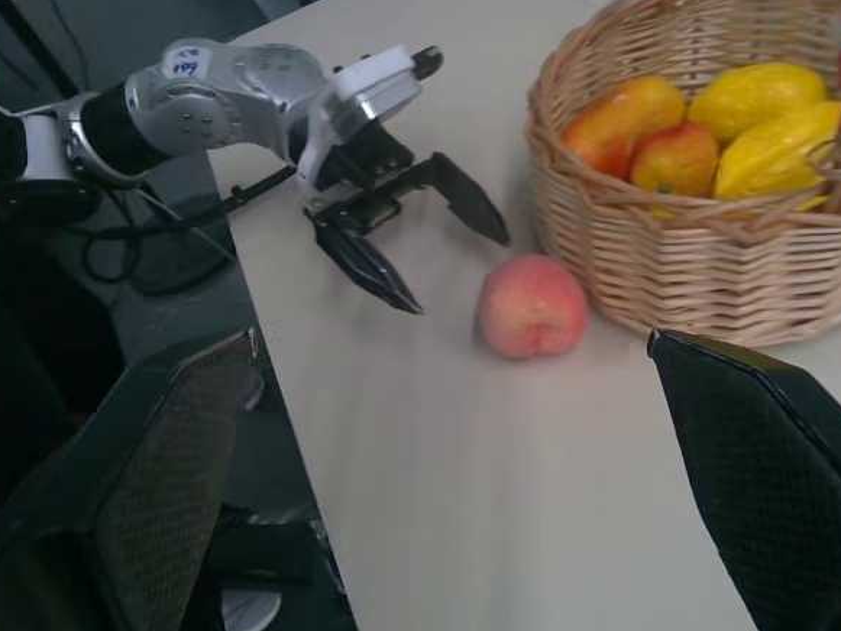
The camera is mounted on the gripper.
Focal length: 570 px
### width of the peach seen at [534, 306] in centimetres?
5.8

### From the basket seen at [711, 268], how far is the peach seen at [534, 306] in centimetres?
8.5

